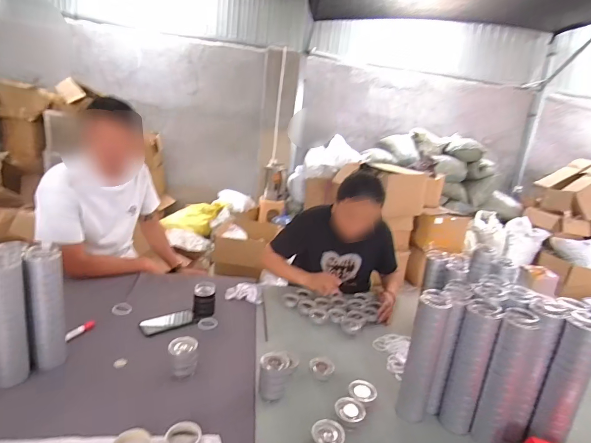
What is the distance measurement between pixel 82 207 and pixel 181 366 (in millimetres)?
731

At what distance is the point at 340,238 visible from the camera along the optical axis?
1.313 m

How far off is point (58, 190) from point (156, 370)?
735 millimetres

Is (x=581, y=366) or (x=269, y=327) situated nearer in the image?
(x=581, y=366)

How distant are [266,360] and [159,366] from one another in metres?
0.273

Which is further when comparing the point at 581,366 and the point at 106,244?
the point at 106,244

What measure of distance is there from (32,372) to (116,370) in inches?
6.81

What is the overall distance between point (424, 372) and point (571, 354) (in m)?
0.279

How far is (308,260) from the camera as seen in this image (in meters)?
1.358

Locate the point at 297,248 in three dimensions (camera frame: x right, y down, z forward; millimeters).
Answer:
(6, 107, 1378)

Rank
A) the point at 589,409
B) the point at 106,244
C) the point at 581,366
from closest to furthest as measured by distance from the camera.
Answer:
the point at 581,366 < the point at 589,409 < the point at 106,244

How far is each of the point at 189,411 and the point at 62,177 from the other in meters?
0.895

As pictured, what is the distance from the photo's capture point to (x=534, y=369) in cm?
72.6

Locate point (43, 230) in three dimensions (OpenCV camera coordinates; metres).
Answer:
(-0.849, 0.030, 1.183)

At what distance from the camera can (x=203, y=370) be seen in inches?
34.12

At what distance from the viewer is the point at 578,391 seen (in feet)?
2.256

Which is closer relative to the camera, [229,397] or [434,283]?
[229,397]

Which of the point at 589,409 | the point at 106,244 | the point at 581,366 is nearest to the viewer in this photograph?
the point at 581,366

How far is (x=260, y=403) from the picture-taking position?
2.591ft

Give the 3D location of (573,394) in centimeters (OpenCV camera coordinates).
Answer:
(54.7, 34.2, 69.3)

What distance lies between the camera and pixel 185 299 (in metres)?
1.176

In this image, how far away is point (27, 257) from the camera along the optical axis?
75.3cm

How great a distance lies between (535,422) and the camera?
0.737 m
